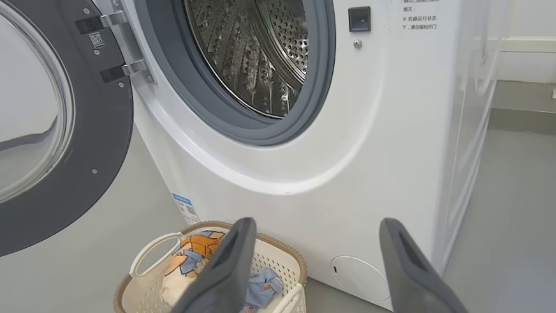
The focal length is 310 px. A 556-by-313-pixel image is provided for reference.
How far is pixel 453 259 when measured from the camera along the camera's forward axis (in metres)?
0.542

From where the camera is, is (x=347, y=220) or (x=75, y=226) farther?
(x=75, y=226)

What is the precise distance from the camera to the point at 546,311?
0.421 meters

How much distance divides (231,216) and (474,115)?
0.433m

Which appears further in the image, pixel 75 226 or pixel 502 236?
pixel 75 226

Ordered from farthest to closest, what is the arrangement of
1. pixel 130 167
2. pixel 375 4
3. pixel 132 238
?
pixel 130 167
pixel 132 238
pixel 375 4

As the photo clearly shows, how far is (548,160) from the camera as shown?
70.8 centimetres

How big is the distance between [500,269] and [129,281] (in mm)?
621

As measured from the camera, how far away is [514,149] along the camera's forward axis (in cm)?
77.7

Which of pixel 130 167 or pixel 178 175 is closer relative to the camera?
pixel 178 175

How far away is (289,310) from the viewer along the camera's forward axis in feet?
1.270

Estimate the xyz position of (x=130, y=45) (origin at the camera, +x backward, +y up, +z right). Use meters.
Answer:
(-0.505, 0.167, -0.223)

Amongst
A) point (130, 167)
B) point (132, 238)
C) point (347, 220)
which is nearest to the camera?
point (347, 220)

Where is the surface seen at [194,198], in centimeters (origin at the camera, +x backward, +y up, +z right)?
(-64.7, -8.5, -16.8)

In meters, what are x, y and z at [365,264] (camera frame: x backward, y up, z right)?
(-0.438, -0.157, 0.127)

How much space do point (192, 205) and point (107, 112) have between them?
0.250 metres

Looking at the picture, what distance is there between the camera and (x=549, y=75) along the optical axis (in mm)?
845

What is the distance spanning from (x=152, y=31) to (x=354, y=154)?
343 mm

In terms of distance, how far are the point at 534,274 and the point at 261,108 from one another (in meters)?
0.551

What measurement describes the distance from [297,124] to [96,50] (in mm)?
315

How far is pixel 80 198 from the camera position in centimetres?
51.3

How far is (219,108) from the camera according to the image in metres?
0.511

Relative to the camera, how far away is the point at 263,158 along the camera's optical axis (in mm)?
479
